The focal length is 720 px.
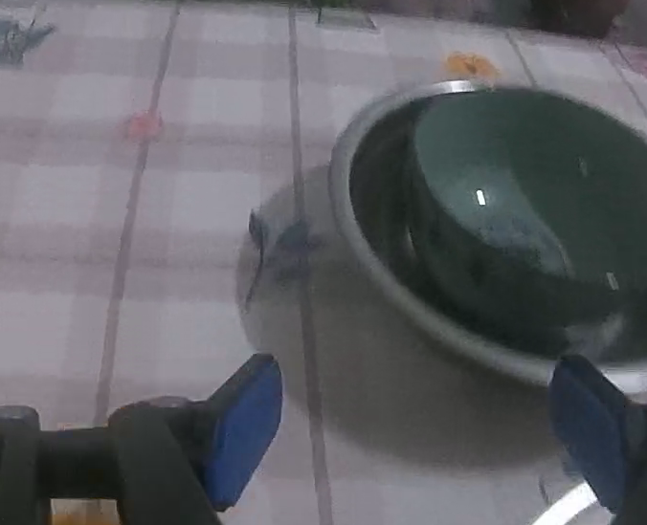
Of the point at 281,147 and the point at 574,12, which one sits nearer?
the point at 281,147

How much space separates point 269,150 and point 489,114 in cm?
11.0

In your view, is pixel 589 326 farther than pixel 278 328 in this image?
No

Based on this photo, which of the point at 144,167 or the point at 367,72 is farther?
the point at 367,72

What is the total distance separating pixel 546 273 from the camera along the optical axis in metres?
0.22

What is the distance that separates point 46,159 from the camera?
1.039 feet

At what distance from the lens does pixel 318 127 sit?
35.7 cm

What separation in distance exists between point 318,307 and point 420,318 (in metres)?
0.07

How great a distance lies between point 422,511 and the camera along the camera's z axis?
0.22 metres

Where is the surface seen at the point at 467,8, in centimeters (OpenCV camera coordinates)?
(12.6, -22.6, 59.7)

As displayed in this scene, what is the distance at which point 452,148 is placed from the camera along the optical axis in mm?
271

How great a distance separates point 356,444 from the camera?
239mm

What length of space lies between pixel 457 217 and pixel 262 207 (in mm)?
105

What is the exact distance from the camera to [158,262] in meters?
0.28

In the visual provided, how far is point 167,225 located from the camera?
298 mm

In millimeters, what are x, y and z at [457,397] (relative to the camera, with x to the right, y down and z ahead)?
(49, 50, 256)

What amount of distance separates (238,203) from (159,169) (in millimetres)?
43

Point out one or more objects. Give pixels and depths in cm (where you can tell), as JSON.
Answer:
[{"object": "dark green bowl", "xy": [535, 211]}, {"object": "checked tablecloth", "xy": [28, 173], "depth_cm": 30.9}, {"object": "wider metal bowl", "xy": [360, 202], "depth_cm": 25.6}]
